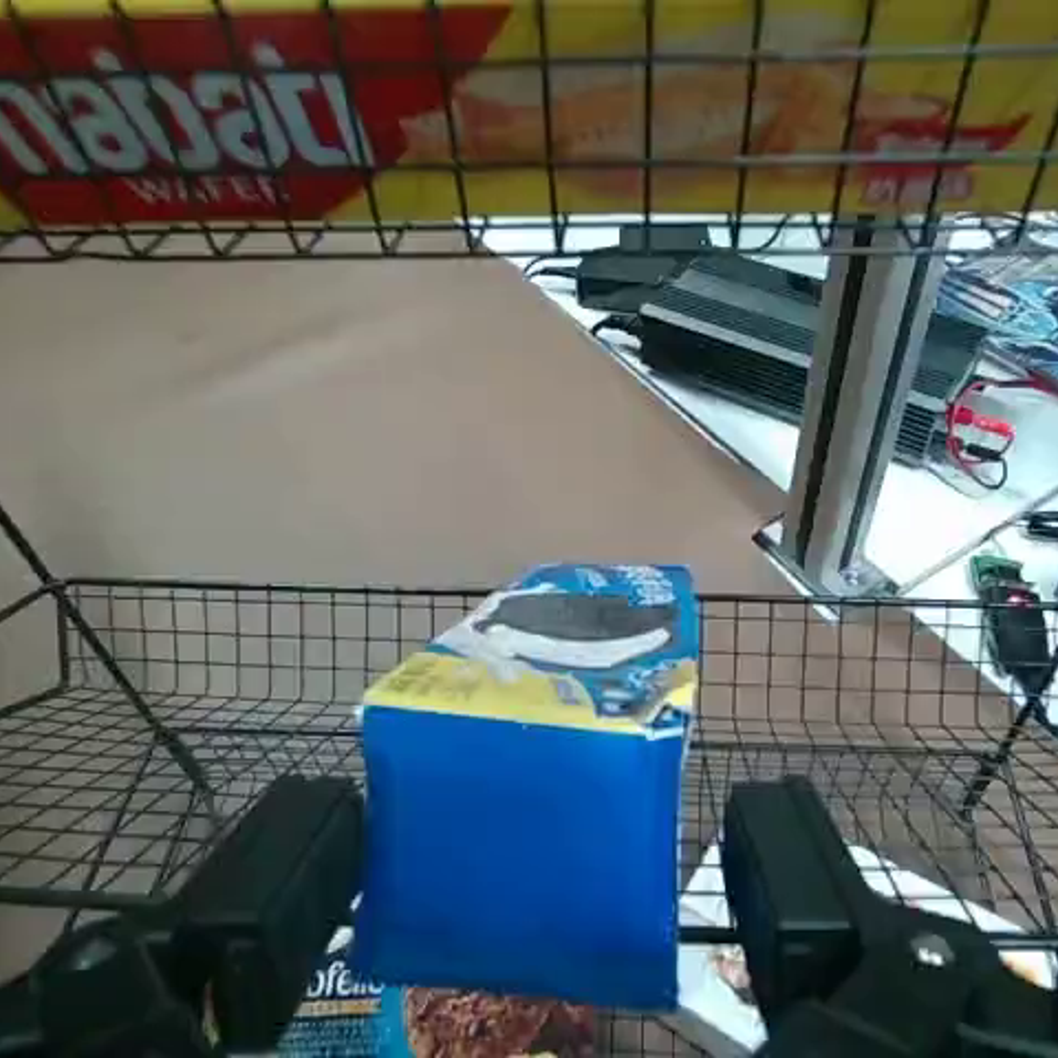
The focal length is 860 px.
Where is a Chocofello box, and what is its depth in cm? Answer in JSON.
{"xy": [527, 739], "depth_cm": 13.4}
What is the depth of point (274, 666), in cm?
49.2
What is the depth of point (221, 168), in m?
0.122
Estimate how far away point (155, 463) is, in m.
0.641
